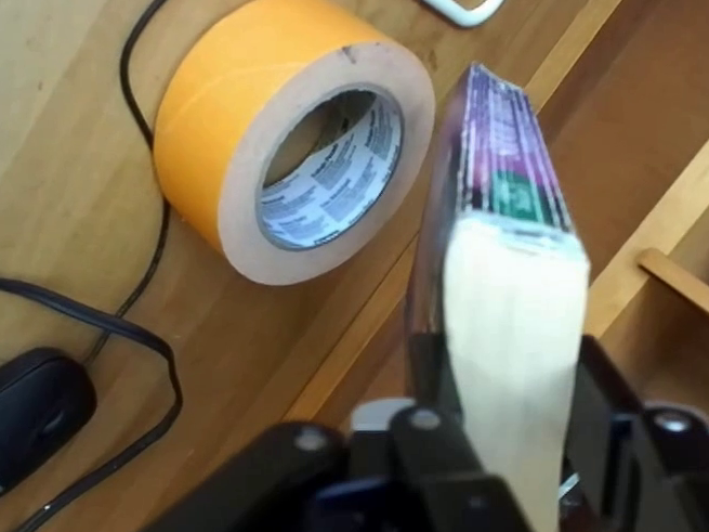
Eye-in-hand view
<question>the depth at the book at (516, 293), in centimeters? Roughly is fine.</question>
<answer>16 centimeters</answer>
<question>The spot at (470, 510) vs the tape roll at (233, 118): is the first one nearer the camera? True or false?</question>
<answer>True</answer>
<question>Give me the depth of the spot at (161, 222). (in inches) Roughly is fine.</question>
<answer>14 inches</answer>
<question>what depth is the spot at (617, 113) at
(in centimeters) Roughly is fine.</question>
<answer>50 centimeters</answer>
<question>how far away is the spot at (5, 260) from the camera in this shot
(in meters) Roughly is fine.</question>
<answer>0.32 meters</answer>
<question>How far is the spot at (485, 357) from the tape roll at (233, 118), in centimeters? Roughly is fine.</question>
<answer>17 centimeters</answer>
